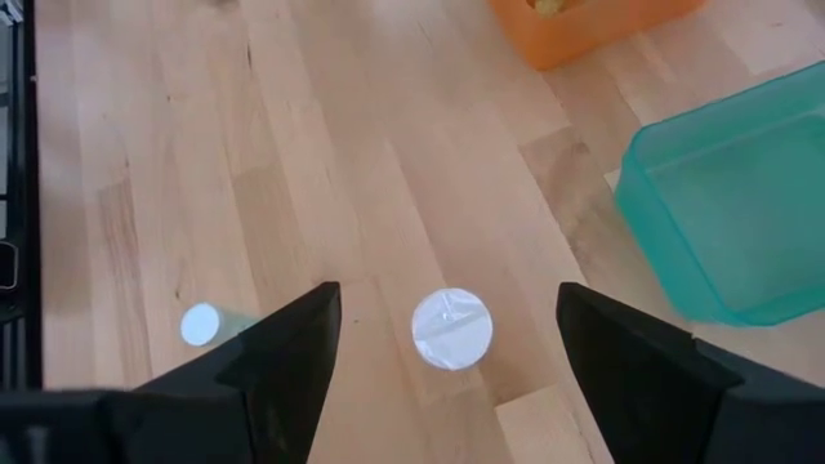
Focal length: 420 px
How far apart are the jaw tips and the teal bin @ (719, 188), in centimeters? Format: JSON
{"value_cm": 29.3}
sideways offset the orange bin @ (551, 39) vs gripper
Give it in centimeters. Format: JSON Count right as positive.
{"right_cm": 9.8}
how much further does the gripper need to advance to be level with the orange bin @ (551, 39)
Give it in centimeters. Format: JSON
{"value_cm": 26.1}
